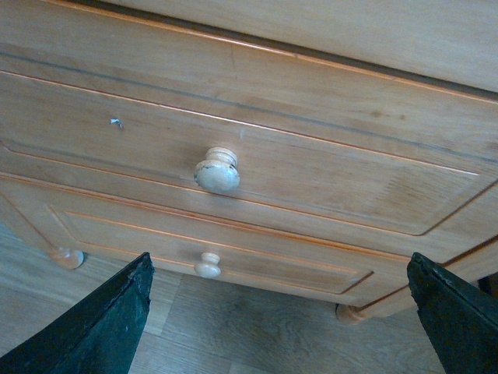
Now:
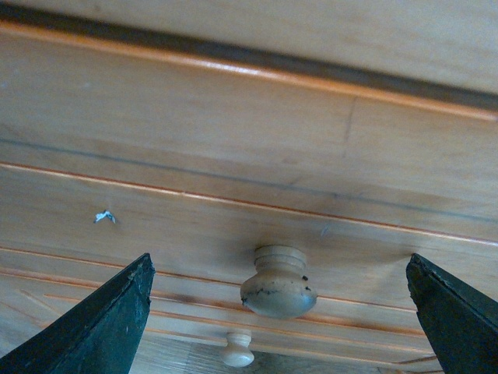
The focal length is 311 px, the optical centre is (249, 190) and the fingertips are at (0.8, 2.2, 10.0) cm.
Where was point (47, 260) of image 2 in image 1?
[73, 170]
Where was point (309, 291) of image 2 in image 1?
[233, 169]
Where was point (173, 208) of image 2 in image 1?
[155, 116]
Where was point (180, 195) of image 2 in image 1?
[159, 106]
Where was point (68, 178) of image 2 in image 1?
[97, 94]
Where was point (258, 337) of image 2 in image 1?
[225, 258]
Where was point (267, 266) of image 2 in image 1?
[211, 157]
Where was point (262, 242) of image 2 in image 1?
[209, 144]
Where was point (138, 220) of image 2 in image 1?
[136, 126]
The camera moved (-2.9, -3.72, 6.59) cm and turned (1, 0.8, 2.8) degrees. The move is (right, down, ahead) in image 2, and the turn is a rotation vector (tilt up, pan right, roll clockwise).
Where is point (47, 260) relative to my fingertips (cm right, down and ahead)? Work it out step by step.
Match in image 1: (73, 170)
Lens distortion: small
Without the rotation = (73, 170) rotated by (-1, -0.8, -2.8) degrees = (67, 184)
Parallax in y = 184 - 260 = -76 px
Pixels from centre = 184 - 190 = -6 px
Depth = (focal length * move down - pixels from centre * move ahead) / parallax = (311 * (-3.72) - (-6) * 6.59) / (-76) = (-1156.92 - (-39.54)) / (-76) = -1117.38 / (-76) = 14.7 cm
Right of the camera: about -9.7 cm
Down from the camera: about 3.3 cm
From the fingertips = (right, down, depth) - fingertips = (-9.7, 3.3, 14.7) - (0.8, 2.2, 10.0) = (-10.5, 1.1, 4.7) cm
Between the fingers? no
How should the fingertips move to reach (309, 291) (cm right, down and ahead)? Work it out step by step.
Match in image 1: (233, 169)
Lens distortion: small
Without the rotation = (233, 169) rotated by (-1, -0.8, -2.8) degrees = (228, 175)
Parallax in y = 175 - 291 = -116 px
Pixels from centre = 175 - 190 = -15 px
Depth = (focal length * move down - pixels from centre * move ahead) / parallax = (311 * (-3.72) - (-15) * 6.59) / (-116) = (-1156.92 - (-98.85)) / (-116) = -1058.07 / (-116) = 9.1 cm
Right of the camera = (x - centre x) * depth / focal length = (309 - 249) * 9.1 / 311 = 1.8 cm
Down from the camera = (y - centre y) * depth / focal length = (291 - 190) * 9.1 / 311 = 3.0 cm
From the fingertips = (right, down, depth) - fingertips = (1.8, 3.0, 9.1) - (0.8, 2.2, 10.0) = (1.0, 0.8, -0.9) cm
Between the fingers? yes
